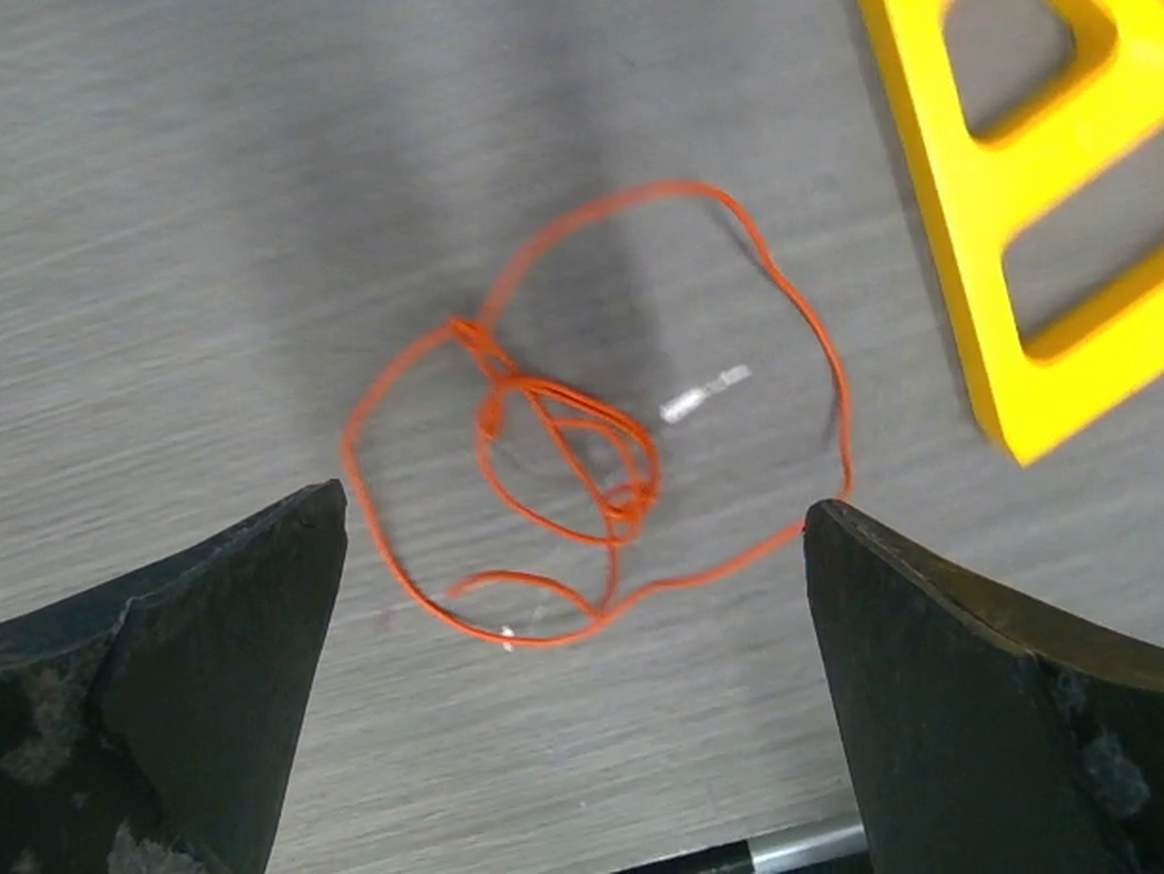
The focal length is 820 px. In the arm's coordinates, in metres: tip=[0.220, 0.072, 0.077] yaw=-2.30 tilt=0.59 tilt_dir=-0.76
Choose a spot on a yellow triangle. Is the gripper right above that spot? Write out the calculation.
Yellow triangle: pixel (1149, 80)
Where the gripper would land: (571, 410)
Offset right in the image ≈ 0.127 m
Offset up in the image ≈ 0.080 m
Image right, in the arm's axes = (cos(yaw), sin(yaw)) = (cos(-2.30), sin(-2.30)) = (-0.666, -0.746)
Image up, in the arm's axes = (-sin(yaw), cos(yaw)) = (0.746, -0.666)
Move = offset right × image right + offset up × image up = 0.127 × (-0.666, -0.746) + 0.080 × (0.746, -0.666) = (-0.025, -0.148) m
Goal = tip + move = (0.220, 0.072) + (-0.025, -0.148) = (0.195, -0.076) m
Distance to move = √((-0.025)² + (-0.148)²) = 0.150 m
Lined up (within 0.02 m)? 0.150 ≥ 0.02, so no
